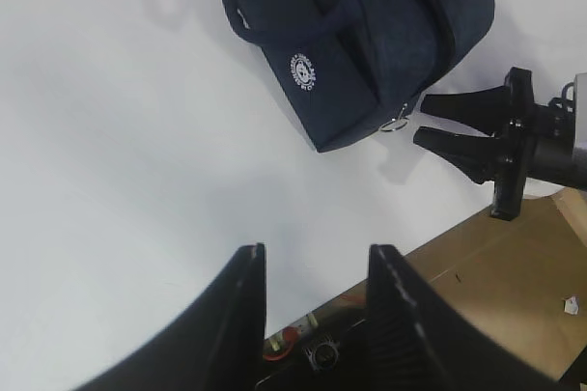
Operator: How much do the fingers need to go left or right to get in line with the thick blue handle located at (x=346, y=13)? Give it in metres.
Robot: Right: 0.020 metres.
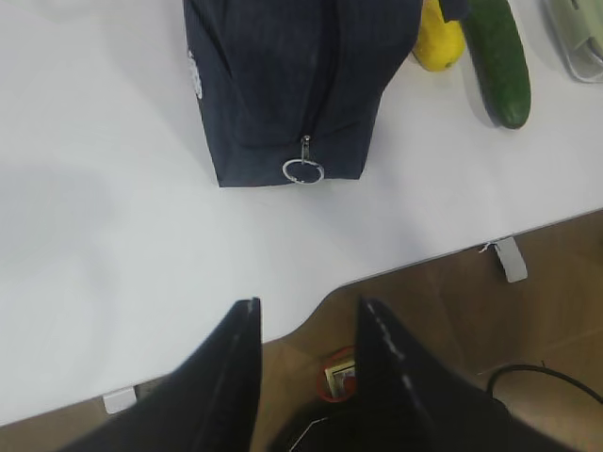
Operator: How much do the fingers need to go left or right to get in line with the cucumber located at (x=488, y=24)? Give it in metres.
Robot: Right: 0.176 metres.
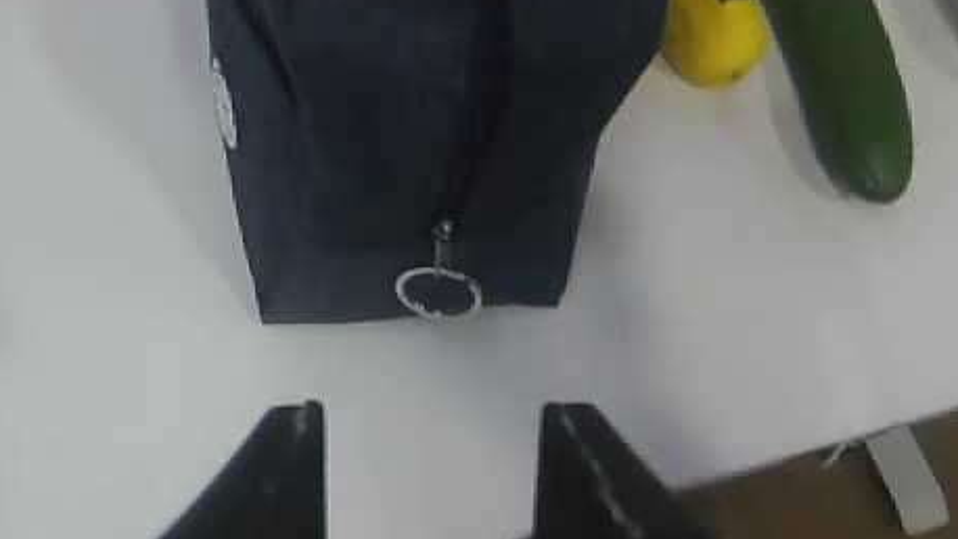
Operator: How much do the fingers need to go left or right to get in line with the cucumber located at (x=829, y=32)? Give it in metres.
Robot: Right: 0.189 metres.
